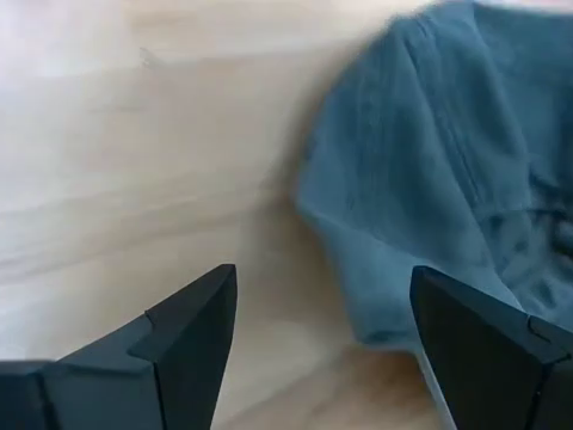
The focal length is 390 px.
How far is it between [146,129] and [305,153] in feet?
0.21

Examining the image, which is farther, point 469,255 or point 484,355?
point 469,255

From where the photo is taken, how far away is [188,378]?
0.07 m

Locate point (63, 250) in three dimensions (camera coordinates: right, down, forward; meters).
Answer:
(-0.080, 0.013, 0.140)

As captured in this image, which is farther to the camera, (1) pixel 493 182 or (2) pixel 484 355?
(1) pixel 493 182

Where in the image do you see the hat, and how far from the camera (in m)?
[484, 179], 0.175 m

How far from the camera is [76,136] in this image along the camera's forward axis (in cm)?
14.4

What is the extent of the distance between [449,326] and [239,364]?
0.313ft

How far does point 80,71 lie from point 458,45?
155 mm

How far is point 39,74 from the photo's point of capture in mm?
142

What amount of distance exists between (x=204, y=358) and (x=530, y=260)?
0.580ft

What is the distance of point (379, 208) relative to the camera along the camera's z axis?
16.5 centimetres

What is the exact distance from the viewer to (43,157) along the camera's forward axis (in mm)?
140

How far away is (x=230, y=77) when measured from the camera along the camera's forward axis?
0.16 meters

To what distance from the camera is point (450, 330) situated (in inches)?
3.31

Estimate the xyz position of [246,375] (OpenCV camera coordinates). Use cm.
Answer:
(-1.6, 6.5, 15.5)

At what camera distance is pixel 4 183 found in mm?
136

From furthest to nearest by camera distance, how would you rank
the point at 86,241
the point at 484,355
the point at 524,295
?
the point at 524,295 > the point at 86,241 > the point at 484,355
